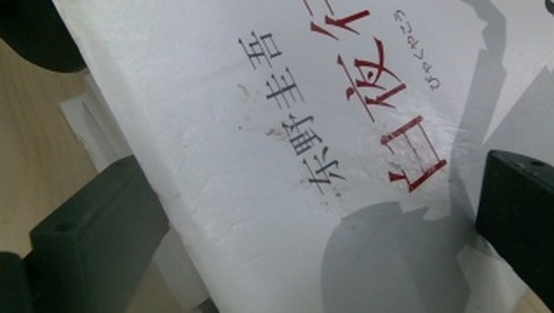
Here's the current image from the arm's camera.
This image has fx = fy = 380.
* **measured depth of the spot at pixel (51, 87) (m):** 0.157
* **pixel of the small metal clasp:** Small metal clasp not visible
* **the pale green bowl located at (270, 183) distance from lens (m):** No pale green bowl visible
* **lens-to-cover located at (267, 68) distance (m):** 0.086
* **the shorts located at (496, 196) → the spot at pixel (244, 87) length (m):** Not in view
